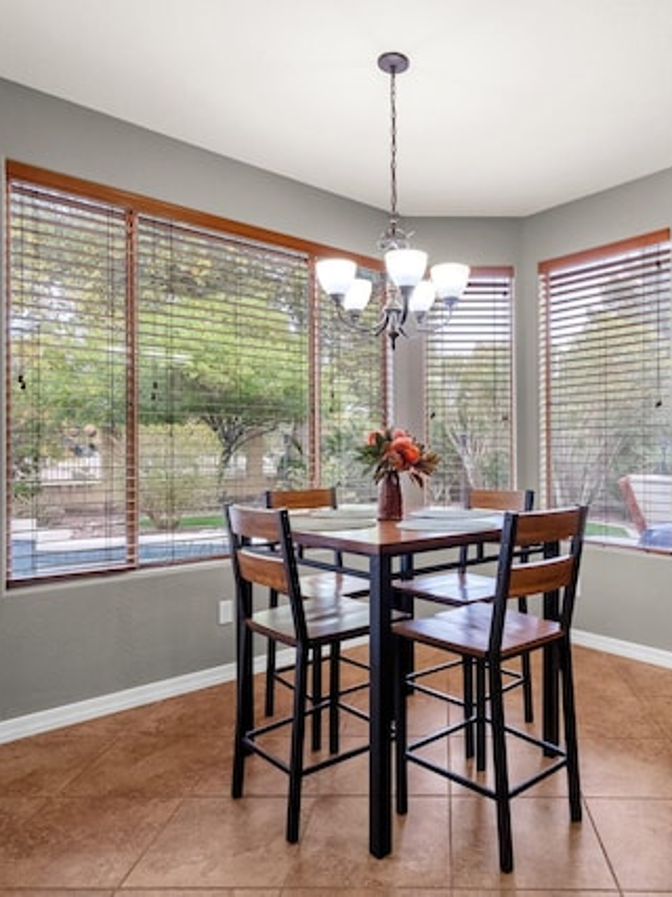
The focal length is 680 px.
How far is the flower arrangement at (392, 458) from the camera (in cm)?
255.7
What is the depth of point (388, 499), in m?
2.650
